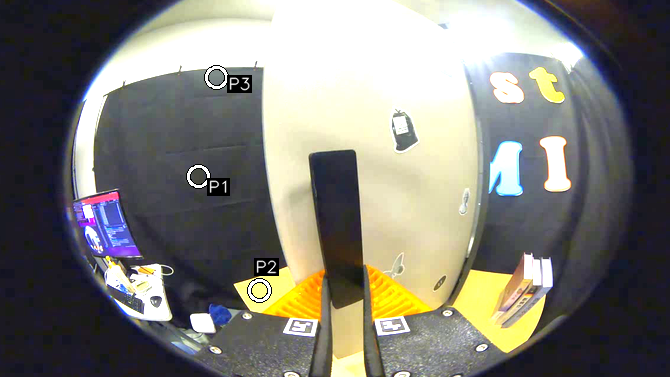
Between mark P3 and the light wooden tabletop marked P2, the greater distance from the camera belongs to mark P3.
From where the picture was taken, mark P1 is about ninety centimetres away.
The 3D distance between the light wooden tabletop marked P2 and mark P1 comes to seventy-seven centimetres.
